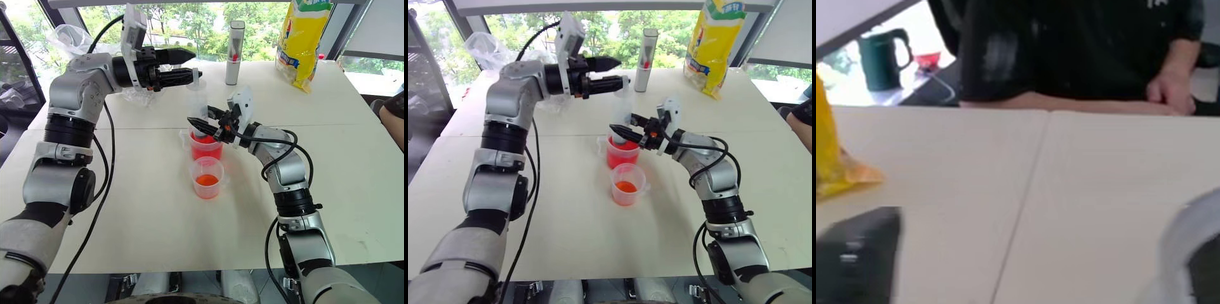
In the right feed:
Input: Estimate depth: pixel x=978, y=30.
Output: 89.5 centimetres from the camera.
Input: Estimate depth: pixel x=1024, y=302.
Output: 41.4 centimetres from the camera.
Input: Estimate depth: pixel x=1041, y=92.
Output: 94.3 centimetres from the camera.
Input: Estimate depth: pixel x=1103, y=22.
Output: 92.5 centimetres from the camera.
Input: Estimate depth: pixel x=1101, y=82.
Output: 94.8 centimetres from the camera.
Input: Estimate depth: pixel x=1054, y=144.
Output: 64.4 centimetres from the camera.
